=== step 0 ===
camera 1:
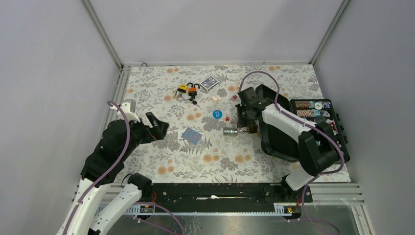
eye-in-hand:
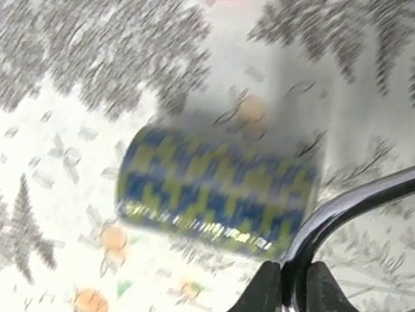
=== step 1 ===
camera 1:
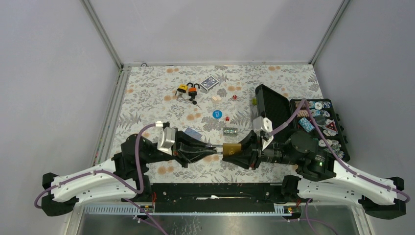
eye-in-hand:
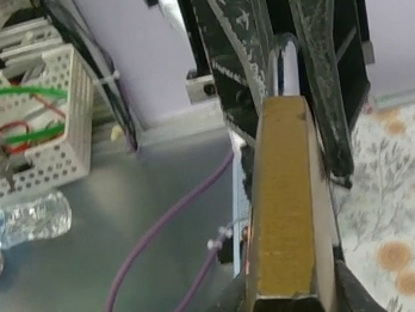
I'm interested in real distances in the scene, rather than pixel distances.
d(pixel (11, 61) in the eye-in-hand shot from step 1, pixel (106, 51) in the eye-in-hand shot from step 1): 0.505 metres.
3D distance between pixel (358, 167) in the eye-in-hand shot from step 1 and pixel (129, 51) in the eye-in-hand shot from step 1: 0.379 metres.
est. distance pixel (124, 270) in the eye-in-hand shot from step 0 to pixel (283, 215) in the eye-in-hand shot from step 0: 0.111 metres.
